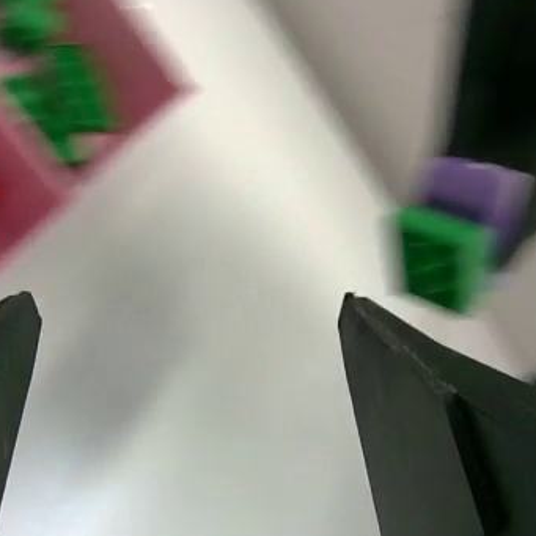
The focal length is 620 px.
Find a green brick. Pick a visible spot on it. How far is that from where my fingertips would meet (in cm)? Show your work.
Where the fingertips would meet: pixel (185, 310), depth ≈ 14.9 cm
Green brick: pixel (447, 249), depth ≈ 22.3 cm
Forward = object depth - fingertip depth = 22.3 - 14.9 = 7.4 cm
Right of the fingertips ≈ 9.2 cm
Down from the fingertips ≈ -1.3 cm
Distance = sqrt(forward^2 + right^2 + down^2) = sqrt(7.4^2 + 9.2^2 + (-1.3)^2) = 11.9 cm
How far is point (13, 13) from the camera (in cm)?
38.9
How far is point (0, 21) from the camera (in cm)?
40.0
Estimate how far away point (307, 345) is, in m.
0.557
